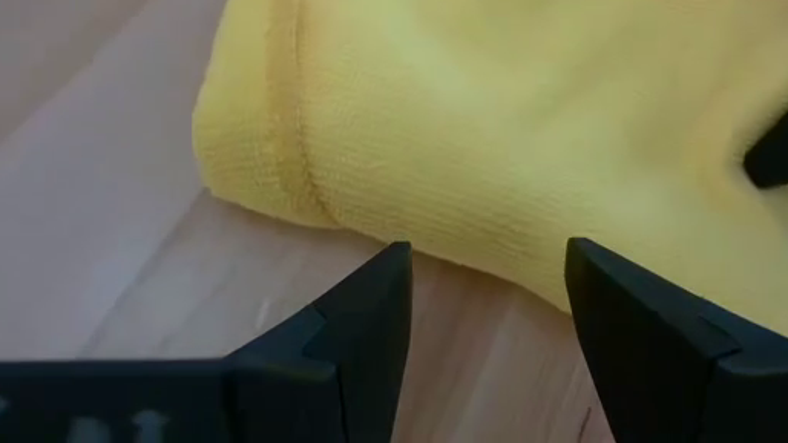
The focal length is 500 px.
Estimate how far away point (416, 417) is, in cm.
12.5
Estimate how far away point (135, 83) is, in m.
0.131
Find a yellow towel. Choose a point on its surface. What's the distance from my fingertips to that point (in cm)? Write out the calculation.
Where the fingertips would meet: pixel (487, 262), depth ~ 11.0 cm
Yellow towel: pixel (509, 65), depth ~ 13.9 cm
Ahead = object depth - fingertip depth = 13.9 - 11.0 = 2.9 cm
Right of the fingertips ~ 0.9 cm
Down from the fingertips ~ -5.0 cm
Straight-line distance = sqrt(ahead**2 + right**2 + down**2) = sqrt(2.9**2 + 0.9**2 + (-5.0)**2) = 5.8 cm
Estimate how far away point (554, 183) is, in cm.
12.5
